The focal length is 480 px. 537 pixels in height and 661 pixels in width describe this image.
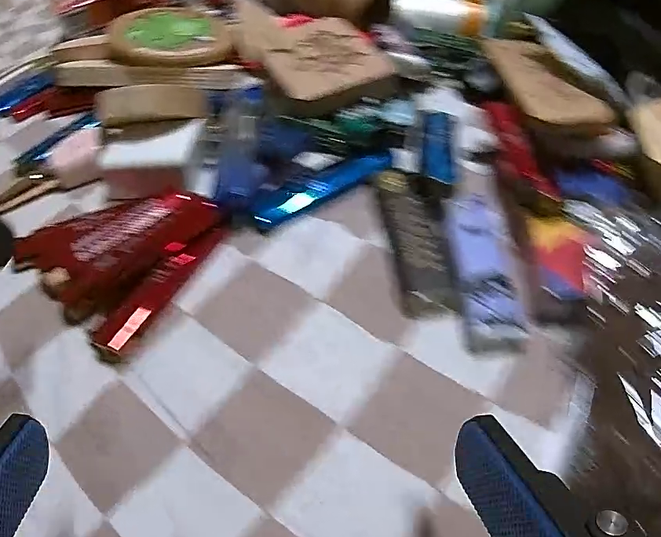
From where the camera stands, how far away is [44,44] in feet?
1.242

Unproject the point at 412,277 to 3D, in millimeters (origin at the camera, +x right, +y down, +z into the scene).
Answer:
(32, 3, 188)

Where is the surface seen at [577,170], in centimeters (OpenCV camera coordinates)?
(12.1, -4.7, 21.0)

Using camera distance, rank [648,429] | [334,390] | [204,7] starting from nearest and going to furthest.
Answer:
1. [648,429]
2. [334,390]
3. [204,7]

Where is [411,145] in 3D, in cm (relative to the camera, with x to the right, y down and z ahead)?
(4.4, -6.4, 24.8)

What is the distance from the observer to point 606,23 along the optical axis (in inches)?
9.67

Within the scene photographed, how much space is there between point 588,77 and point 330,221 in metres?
0.158

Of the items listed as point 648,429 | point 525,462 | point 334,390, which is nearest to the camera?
point 525,462

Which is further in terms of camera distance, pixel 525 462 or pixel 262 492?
pixel 262 492

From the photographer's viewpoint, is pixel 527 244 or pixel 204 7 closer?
pixel 527 244

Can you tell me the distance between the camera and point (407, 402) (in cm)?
16.0

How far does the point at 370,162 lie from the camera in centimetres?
23.9

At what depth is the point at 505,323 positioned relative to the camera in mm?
170

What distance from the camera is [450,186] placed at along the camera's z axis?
0.703 ft

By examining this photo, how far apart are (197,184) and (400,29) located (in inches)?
7.61

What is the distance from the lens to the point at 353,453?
0.486 ft

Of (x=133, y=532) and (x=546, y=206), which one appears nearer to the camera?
(x=133, y=532)

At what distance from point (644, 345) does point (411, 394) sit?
3.38 inches

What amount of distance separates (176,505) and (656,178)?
0.738 ft

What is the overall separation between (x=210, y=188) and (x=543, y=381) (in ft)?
0.557

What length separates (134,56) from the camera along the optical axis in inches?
11.29

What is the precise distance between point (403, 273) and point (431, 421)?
62mm

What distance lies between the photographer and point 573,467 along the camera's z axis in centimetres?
13.3
